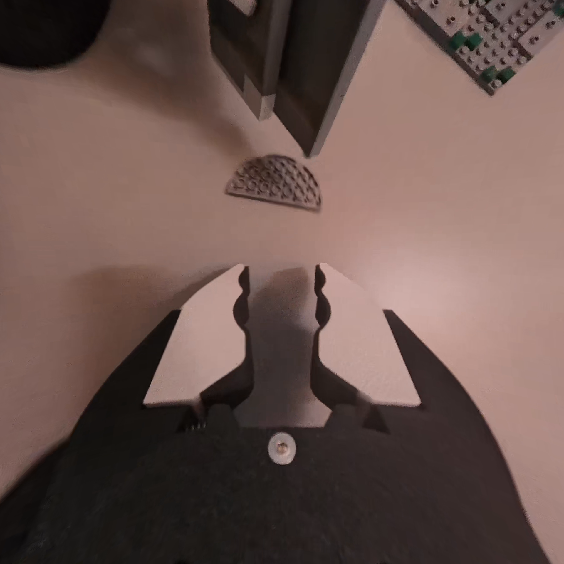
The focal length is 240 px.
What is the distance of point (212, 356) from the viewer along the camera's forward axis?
0.074 m

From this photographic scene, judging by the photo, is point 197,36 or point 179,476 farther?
point 197,36

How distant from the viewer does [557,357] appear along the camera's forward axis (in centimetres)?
15.9

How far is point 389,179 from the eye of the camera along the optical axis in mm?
164

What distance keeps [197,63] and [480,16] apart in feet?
0.650

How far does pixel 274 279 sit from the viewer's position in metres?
0.160

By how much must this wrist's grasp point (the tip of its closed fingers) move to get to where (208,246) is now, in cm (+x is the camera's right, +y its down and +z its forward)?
(-5.0, -1.5, 1.6)

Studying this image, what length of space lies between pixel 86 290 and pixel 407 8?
29.6 centimetres

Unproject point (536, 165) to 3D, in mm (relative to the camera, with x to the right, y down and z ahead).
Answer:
(177, -81, 165)

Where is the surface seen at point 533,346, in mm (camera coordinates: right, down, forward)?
(169, 44, 159)

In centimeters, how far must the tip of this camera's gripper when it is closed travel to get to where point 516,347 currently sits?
16.6

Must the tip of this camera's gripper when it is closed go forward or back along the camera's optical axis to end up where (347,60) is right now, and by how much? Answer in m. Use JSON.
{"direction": "back", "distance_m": 0.064}

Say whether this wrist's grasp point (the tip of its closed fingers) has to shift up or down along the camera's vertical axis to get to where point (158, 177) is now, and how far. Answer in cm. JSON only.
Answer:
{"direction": "up", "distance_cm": 6.3}

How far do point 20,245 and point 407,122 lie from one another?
10.91 inches

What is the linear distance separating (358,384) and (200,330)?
0.054 metres

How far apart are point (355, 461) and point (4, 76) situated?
0.970 ft

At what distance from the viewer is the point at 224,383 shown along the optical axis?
0.067 m

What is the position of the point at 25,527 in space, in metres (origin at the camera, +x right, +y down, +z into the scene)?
(-0.142, 0.136, 0.131)

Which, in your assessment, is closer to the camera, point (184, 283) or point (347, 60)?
point (347, 60)

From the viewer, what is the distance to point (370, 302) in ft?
0.318

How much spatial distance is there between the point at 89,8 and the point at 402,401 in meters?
0.281

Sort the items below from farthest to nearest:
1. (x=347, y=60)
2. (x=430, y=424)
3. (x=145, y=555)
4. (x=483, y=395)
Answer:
(x=483, y=395) > (x=347, y=60) > (x=430, y=424) > (x=145, y=555)

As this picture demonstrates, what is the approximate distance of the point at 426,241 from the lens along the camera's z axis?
0.531ft

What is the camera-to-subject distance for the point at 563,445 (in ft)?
0.511

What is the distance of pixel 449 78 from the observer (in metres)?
0.167

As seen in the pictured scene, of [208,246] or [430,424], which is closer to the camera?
[430,424]

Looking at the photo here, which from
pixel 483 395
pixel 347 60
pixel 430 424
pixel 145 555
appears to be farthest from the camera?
pixel 483 395
